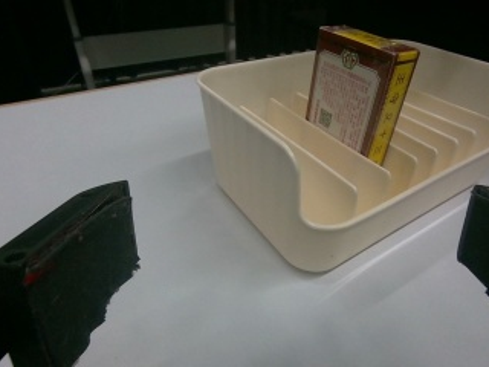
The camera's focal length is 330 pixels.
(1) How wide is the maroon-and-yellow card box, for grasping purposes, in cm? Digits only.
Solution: 6.4
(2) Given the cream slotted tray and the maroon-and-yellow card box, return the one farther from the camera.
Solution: maroon-and-yellow card box
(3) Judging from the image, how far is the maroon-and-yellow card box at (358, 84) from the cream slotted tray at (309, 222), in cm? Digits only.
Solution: 9.7
